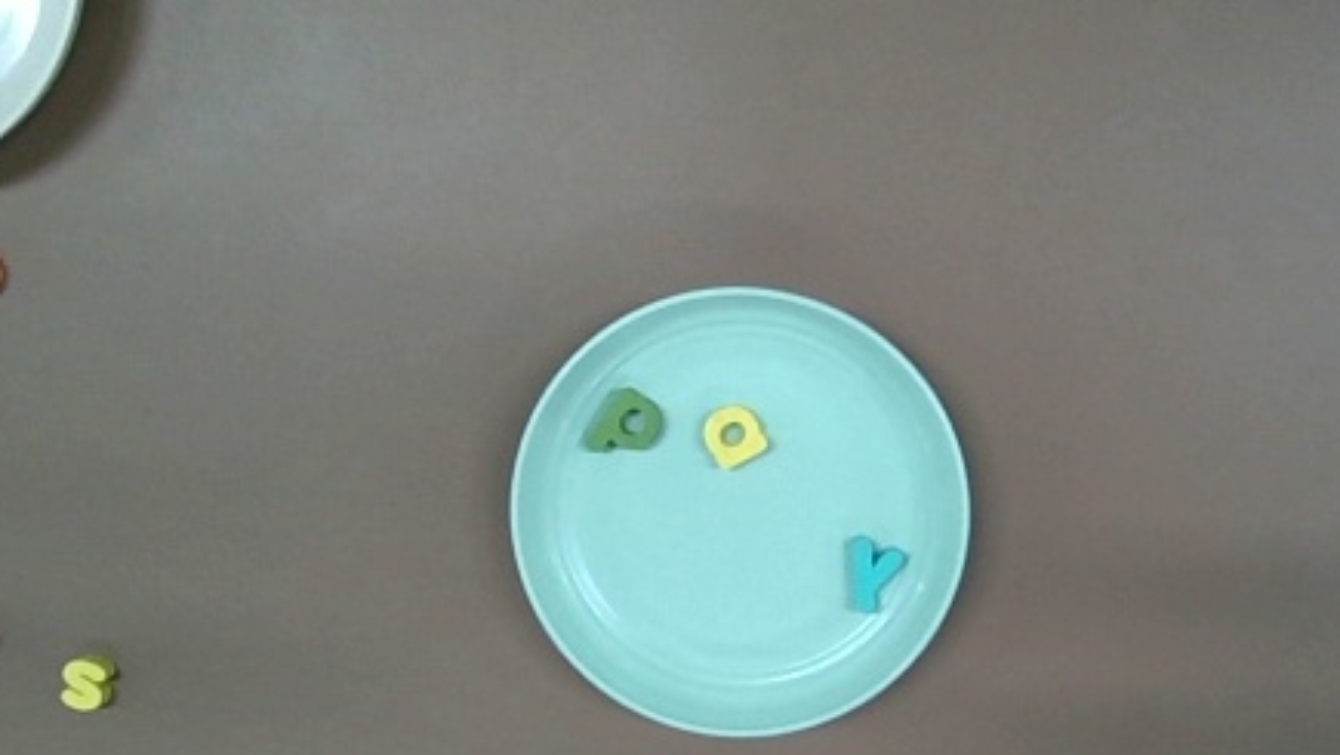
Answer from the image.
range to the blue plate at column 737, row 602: 21.5 inches
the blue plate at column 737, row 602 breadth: 7.8 inches
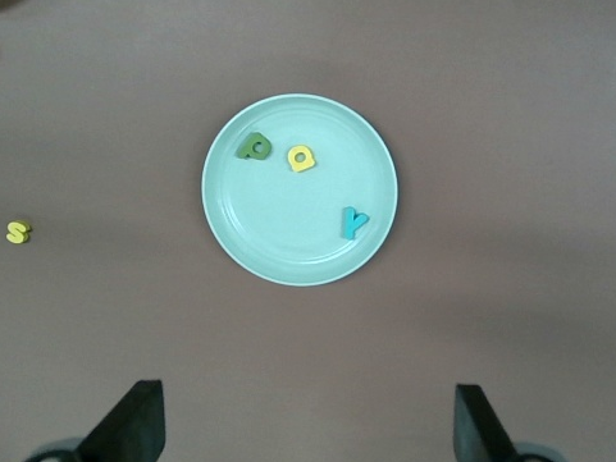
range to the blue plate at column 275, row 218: 21.0 inches
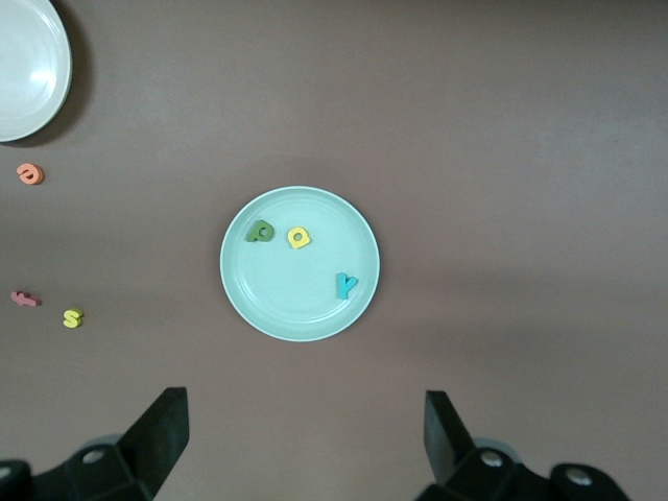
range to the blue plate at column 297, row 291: 21.0 inches
